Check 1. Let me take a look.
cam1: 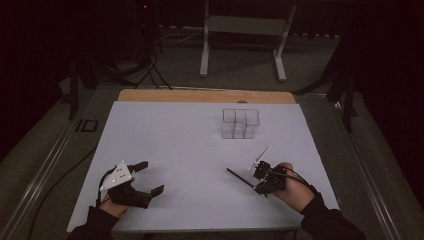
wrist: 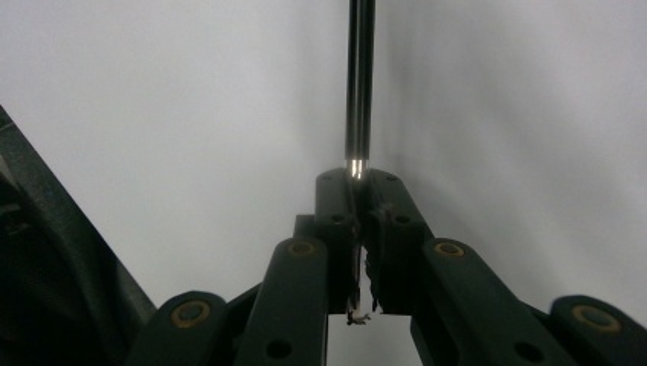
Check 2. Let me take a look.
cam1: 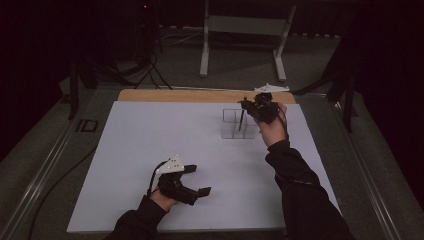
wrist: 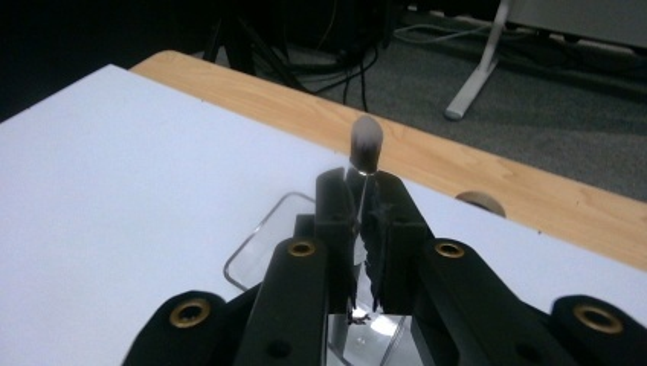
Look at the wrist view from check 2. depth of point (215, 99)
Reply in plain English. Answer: I'd estimate 46.3 cm.
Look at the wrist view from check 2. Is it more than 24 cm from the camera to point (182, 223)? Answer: Yes
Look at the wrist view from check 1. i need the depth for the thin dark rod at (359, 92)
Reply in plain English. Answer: About 8.7 cm.
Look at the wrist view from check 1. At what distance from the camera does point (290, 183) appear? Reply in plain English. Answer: Point (290, 183) sits about 13.5 cm away.
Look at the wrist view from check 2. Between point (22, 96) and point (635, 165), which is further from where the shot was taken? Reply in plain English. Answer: Point (635, 165) is further away.
